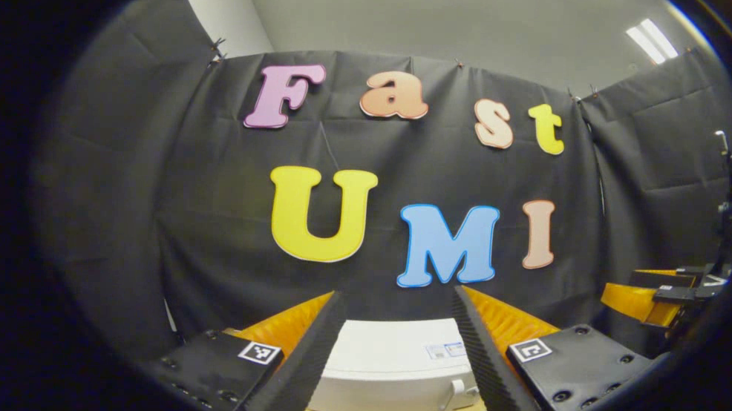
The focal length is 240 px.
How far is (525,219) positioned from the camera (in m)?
0.770

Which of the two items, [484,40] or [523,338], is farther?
[484,40]

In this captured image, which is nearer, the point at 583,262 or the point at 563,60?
the point at 583,262

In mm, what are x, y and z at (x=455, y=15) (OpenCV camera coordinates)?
(698, -1829, 1283)

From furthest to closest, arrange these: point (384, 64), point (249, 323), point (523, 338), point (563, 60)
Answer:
point (563, 60) > point (384, 64) > point (249, 323) > point (523, 338)

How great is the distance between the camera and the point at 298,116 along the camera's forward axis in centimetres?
81.0

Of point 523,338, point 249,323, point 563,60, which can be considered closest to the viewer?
point 523,338

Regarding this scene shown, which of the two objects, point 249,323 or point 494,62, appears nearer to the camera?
point 249,323

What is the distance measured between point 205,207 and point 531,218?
47.76 inches

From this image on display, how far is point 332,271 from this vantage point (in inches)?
28.07

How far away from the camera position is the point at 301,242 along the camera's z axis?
0.709 meters

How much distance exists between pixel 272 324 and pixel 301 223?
25.02 inches

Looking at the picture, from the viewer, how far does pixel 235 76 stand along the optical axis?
815 millimetres

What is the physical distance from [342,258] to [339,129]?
50.1cm

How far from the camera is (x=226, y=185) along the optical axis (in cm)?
72.1

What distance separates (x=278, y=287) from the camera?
67.8cm

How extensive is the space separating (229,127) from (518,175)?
116.4cm

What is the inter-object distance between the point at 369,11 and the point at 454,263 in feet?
7.413

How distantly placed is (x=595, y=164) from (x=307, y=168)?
133.8 centimetres

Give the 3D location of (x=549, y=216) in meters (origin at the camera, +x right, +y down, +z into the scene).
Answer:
(0.752, 0.070, 0.768)

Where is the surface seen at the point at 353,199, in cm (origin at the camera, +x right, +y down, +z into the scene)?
(-4.1, -1.9, 74.8)

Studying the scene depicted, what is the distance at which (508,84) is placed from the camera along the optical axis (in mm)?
906

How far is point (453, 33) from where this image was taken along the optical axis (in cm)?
149.0
